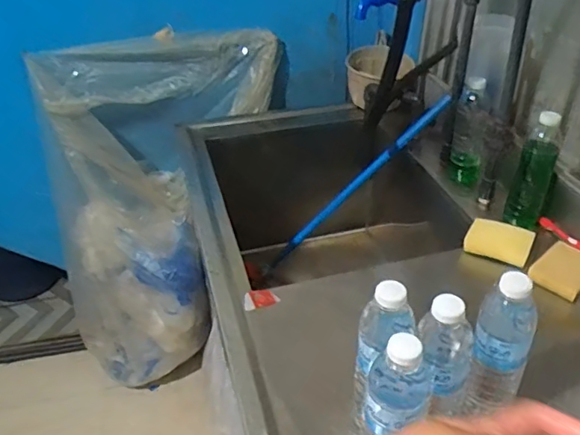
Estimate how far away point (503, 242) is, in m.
0.884
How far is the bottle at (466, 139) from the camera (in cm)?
103.7
